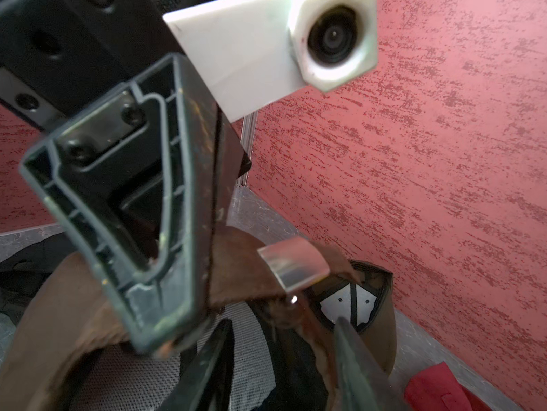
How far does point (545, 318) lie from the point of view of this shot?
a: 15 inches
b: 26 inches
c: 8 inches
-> a
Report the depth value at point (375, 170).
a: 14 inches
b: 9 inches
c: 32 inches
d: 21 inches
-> d
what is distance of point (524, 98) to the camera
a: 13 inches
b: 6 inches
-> a
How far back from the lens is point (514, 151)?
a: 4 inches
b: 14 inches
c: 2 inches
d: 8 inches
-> b
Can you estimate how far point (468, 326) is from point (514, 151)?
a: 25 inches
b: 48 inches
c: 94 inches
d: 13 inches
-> d
